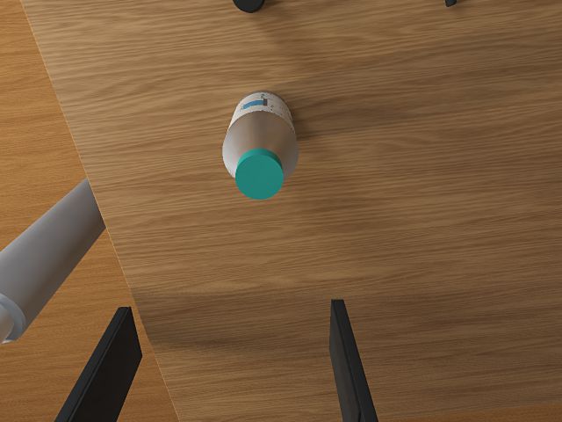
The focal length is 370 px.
i need the depth for the bottle near (261, 144)
[centimetres] No need to be exact. Tell me briefly.
Close to 24 cm.
i need the depth for the spot at (167, 211)
[centimetres] No need to be exact. Tell me briefly.
Close to 41 cm.
i need the depth for the spot at (485, 236)
[centimetres] No need to be exact. Tell me briefly.
Close to 44 cm.
i need the depth for the spot at (553, 207)
[centimetres] No need to be exact. Tell me briefly.
Close to 42 cm.
